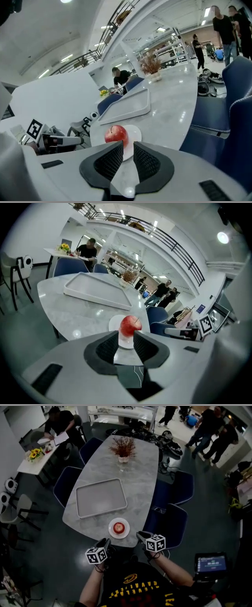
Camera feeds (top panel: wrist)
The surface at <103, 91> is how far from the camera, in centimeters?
approx. 140.4 centimeters
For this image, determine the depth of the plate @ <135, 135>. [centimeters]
approx. 21.5 centimeters
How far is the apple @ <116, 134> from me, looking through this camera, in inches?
approx. 7.3 inches
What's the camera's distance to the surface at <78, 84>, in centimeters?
approx. 256.4 centimeters
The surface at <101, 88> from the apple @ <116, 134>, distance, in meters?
approx. 1.516 meters
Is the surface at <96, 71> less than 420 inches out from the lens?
yes
